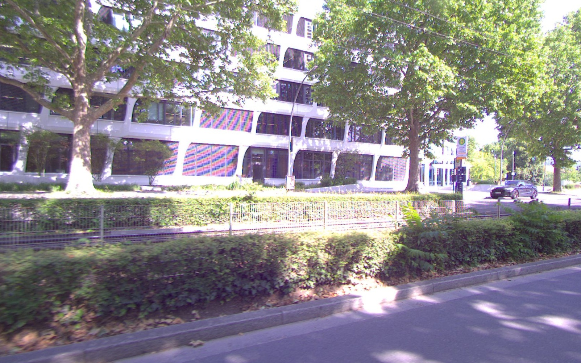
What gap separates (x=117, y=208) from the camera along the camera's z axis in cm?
996

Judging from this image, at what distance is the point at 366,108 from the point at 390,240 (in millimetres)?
30202

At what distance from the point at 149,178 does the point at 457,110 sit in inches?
923

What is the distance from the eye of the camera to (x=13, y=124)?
91.1 feet

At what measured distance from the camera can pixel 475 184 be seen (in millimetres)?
44519

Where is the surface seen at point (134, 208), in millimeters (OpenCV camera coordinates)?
(-4329, 711, 10081)

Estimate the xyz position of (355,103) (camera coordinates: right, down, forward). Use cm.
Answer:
(552, -631, 2983)

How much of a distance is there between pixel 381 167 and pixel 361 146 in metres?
4.43

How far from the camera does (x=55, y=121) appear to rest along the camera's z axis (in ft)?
94.6

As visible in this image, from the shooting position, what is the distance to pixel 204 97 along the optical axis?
23710 mm

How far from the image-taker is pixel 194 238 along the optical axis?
8.62 m

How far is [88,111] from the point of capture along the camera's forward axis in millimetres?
20253

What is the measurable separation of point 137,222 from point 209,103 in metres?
16.8

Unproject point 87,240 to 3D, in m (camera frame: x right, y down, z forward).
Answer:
(-4.26, 1.19, 7.66)

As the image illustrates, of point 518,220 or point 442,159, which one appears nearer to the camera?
point 518,220

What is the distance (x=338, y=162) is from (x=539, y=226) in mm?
26957

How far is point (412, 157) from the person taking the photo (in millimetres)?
31666

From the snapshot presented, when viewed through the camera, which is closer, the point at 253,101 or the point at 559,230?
the point at 559,230

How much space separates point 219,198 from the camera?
11.2 m

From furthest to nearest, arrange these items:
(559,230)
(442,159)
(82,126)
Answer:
(442,159)
(82,126)
(559,230)

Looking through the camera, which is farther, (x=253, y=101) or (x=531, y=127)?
(x=531, y=127)

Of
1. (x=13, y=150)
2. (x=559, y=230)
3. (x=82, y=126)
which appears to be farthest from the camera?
(x=13, y=150)

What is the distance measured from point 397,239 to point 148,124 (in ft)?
101
